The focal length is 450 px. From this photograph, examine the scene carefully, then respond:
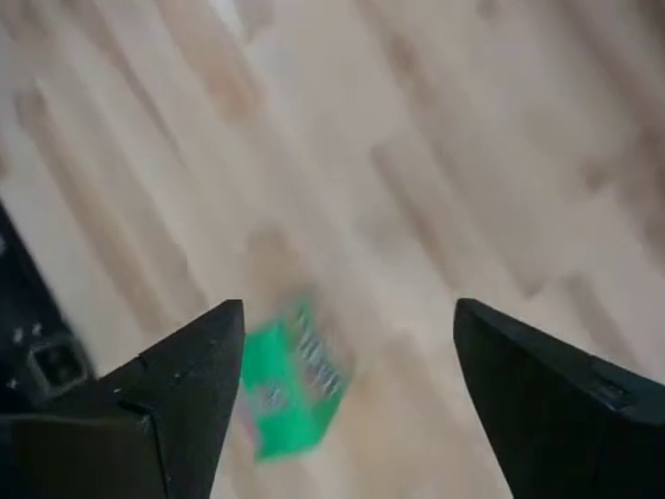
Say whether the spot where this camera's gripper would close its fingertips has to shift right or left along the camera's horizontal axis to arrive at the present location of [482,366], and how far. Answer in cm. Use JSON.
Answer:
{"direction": "right", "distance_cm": 2.4}

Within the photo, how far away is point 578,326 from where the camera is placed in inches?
12.96

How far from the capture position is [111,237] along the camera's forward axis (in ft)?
1.31

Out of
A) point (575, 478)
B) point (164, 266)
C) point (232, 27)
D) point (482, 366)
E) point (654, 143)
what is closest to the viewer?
point (575, 478)

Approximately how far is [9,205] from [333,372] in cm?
35.6

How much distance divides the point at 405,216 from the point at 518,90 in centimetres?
11.9

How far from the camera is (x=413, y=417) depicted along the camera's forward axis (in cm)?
36.1

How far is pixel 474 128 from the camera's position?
12.96 inches

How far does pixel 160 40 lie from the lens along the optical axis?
374mm

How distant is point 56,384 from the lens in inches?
14.99

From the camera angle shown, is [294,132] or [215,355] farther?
[294,132]

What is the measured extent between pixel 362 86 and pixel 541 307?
8.29 inches

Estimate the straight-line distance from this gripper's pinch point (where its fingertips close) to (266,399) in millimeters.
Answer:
162

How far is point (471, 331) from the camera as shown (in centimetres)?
9.8

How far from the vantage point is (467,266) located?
341mm

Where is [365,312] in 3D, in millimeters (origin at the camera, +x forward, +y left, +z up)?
(359, -25, -50)

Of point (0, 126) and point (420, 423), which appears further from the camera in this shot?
point (0, 126)

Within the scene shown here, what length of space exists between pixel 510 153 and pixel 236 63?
0.736 ft

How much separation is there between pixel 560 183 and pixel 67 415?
0.34 metres

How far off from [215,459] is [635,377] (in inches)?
2.85

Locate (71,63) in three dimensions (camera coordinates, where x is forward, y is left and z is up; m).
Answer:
(0.395, 0.236, 0.168)

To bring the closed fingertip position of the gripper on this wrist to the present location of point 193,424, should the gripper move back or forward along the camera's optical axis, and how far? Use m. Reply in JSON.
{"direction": "back", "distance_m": 0.037}

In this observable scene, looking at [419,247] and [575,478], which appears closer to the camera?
[575,478]

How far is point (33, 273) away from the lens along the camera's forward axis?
0.42 metres

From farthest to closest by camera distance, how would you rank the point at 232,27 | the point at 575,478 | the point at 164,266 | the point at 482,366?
the point at 164,266 > the point at 232,27 > the point at 482,366 > the point at 575,478

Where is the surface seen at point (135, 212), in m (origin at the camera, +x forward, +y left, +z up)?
(0.393, 0.175, 0.033)

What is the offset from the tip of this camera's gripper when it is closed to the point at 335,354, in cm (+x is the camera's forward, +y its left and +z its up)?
(25.7, 0.4, -6.7)
